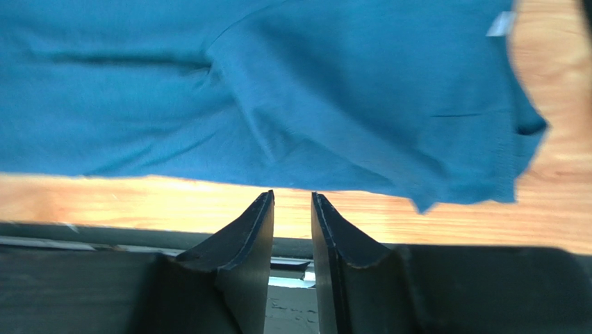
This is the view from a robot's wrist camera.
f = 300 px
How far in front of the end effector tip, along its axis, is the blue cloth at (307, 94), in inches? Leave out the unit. 3.7
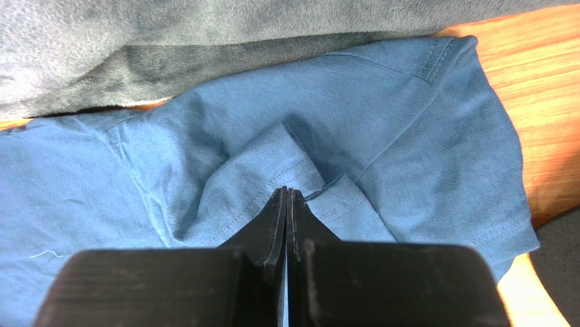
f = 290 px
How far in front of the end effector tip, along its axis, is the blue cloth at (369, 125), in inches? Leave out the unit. 1.4
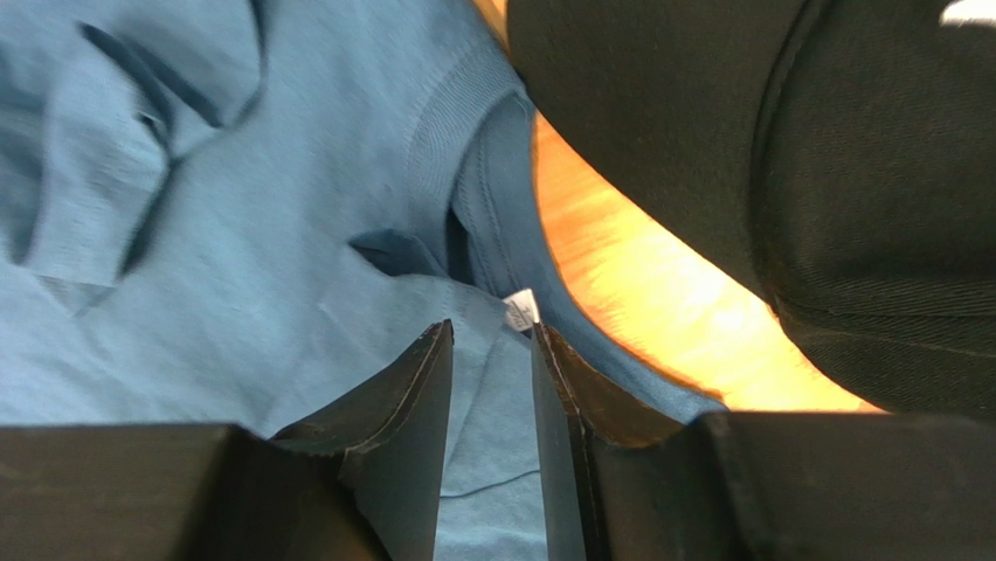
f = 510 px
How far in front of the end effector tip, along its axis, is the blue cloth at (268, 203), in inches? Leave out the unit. 2.8
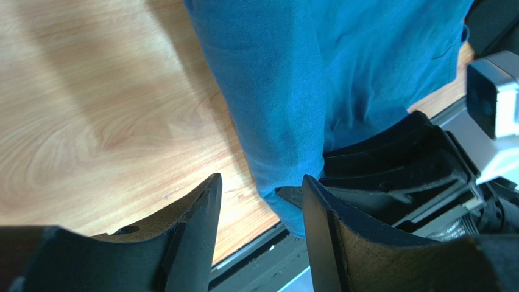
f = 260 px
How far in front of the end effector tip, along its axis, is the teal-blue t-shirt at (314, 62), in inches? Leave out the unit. 1.6
